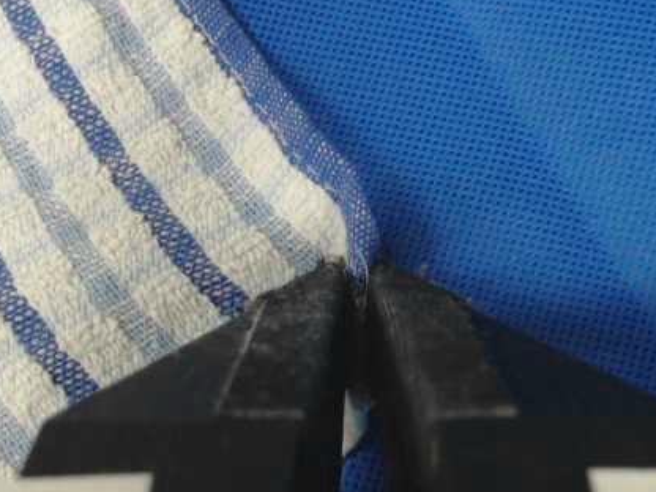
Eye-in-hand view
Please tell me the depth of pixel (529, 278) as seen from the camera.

approx. 0.153 m

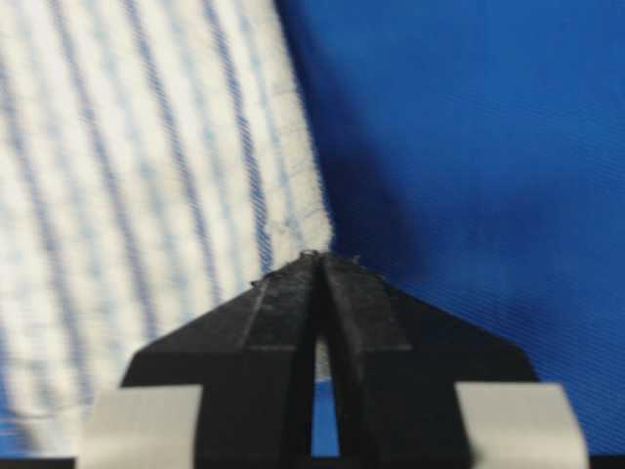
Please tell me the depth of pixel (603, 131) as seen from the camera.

approx. 0.182 m

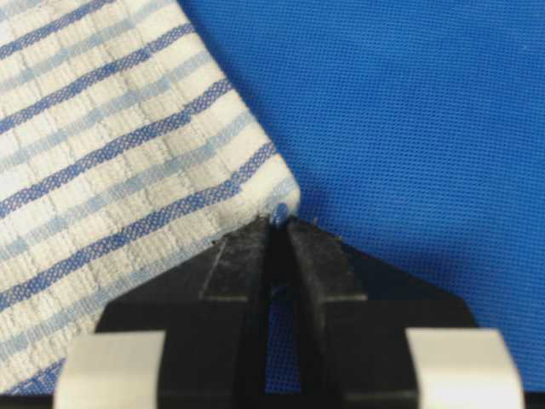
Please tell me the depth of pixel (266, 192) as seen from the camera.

approx. 0.166 m

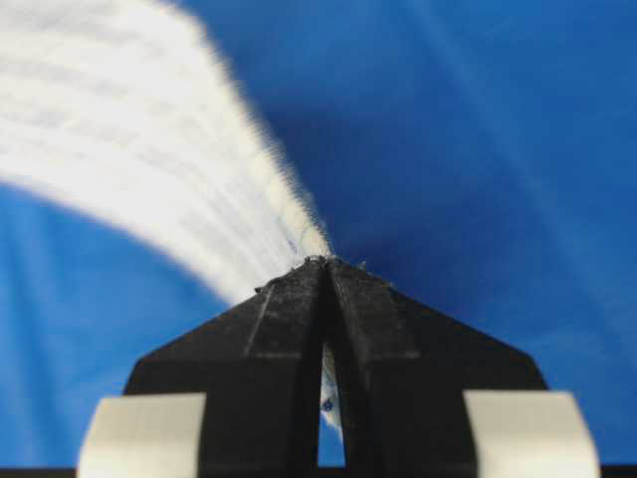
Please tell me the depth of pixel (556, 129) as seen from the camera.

approx. 0.344 m

